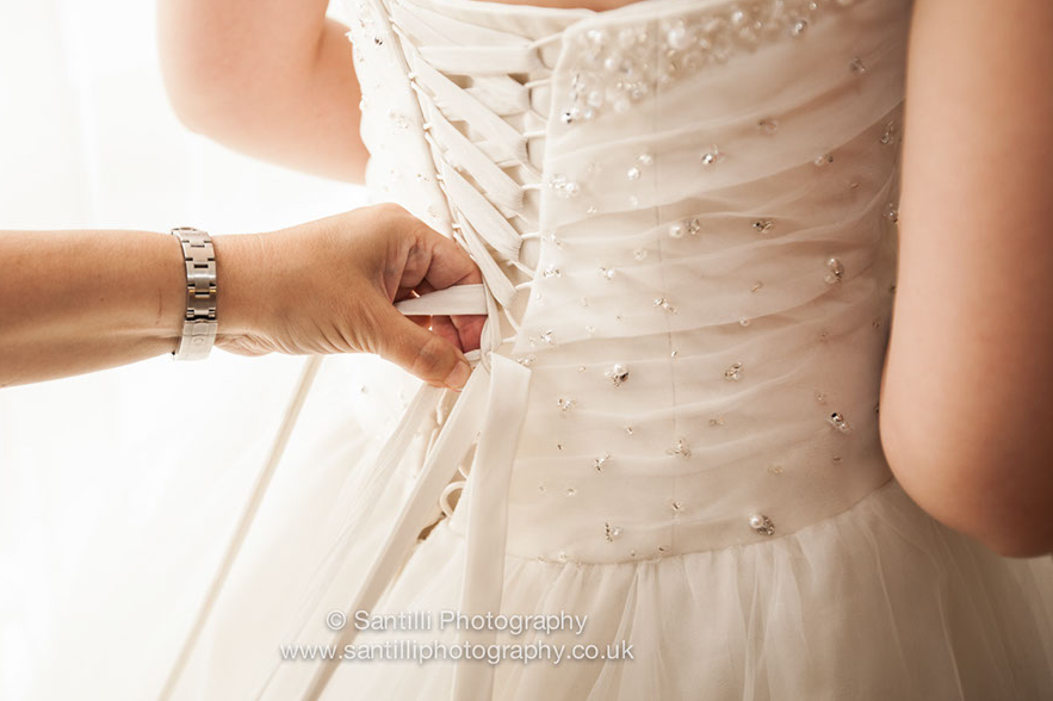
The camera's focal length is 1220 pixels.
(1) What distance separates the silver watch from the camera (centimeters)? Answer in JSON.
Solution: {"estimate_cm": 50.0}
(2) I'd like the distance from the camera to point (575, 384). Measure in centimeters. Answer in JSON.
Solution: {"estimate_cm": 49.6}
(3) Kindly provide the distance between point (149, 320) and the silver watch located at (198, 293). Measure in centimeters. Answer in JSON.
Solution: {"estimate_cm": 2.3}
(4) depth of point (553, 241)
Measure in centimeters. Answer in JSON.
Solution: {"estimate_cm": 48.4}
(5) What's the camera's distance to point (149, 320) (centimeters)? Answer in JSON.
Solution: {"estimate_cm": 50.2}
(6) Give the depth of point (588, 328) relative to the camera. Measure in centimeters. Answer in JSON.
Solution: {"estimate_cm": 48.6}
